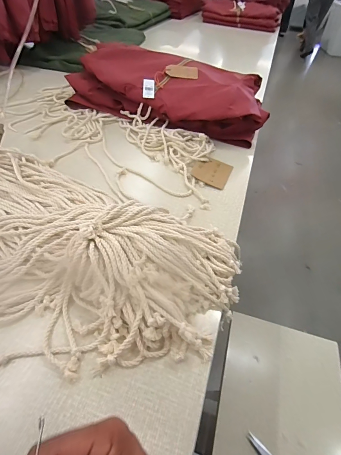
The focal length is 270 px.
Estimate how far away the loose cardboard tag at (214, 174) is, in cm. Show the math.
Edges: (193, 164), (228, 179)
Actual size ~ 9.7 cm
Size in the image = sqrt((228 - 193)**2 + (179 - 164)**2) = 38 px
Depth = focal length * actual size / size in the image = 270 * 9.7 / 38 = 68.9 cm
